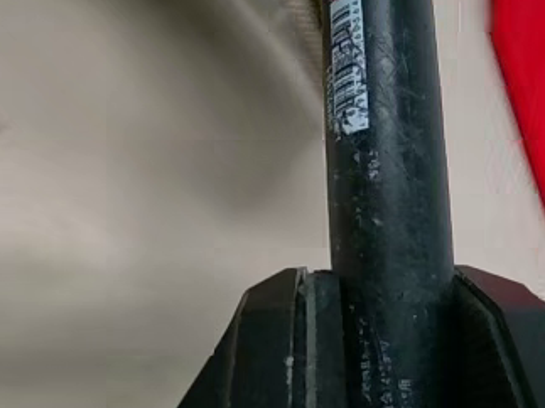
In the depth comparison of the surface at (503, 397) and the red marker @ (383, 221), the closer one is the surface at (503, 397).
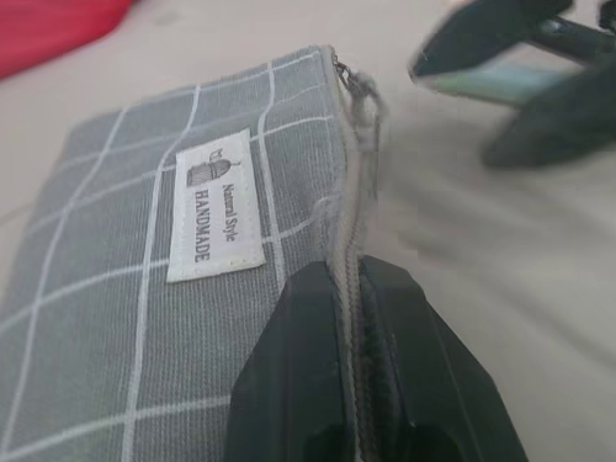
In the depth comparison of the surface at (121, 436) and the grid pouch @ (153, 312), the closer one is the surface at (121, 436).
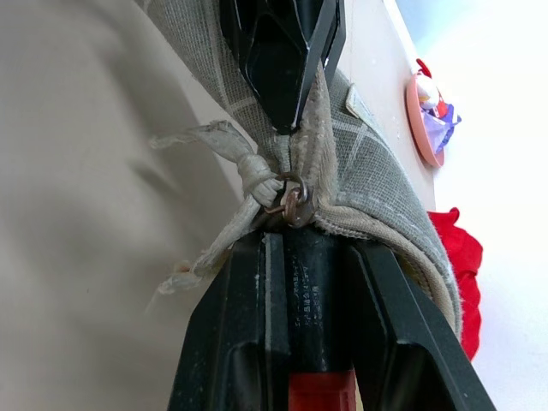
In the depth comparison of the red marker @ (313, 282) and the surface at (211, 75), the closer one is the red marker @ (313, 282).
